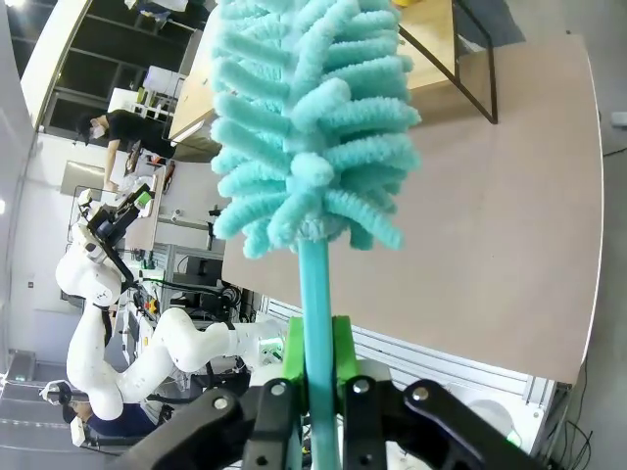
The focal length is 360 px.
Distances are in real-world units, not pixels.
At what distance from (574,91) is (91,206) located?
1024mm

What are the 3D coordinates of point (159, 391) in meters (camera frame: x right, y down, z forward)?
(-1.250, 1.180, 2.427)

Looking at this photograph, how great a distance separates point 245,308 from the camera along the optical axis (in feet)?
9.030

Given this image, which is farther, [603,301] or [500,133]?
[603,301]

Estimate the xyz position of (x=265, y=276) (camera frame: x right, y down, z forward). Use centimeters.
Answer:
(-16.1, 10.9, 107.7)

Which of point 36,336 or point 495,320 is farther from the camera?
point 36,336

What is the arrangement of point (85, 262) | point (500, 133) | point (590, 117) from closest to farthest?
point (590, 117) → point (500, 133) → point (85, 262)

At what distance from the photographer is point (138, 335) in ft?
8.392

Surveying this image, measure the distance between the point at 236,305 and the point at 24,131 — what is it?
491.6 cm

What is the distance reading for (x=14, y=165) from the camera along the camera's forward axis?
408.2 cm

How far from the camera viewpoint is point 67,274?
0.721m

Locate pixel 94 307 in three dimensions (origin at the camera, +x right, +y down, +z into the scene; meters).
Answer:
(-0.623, 0.187, 0.841)

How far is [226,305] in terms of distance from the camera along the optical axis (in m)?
2.685

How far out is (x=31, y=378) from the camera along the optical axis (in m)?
4.111

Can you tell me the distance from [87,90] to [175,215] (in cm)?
524.3

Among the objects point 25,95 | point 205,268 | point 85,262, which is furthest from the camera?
point 25,95

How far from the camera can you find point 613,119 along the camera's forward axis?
1012 millimetres

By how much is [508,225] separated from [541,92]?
0.251m

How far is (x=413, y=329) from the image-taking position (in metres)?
0.655

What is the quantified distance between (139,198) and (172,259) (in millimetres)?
1763

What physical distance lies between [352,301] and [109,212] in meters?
0.612

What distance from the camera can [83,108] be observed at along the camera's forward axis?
17.675 feet
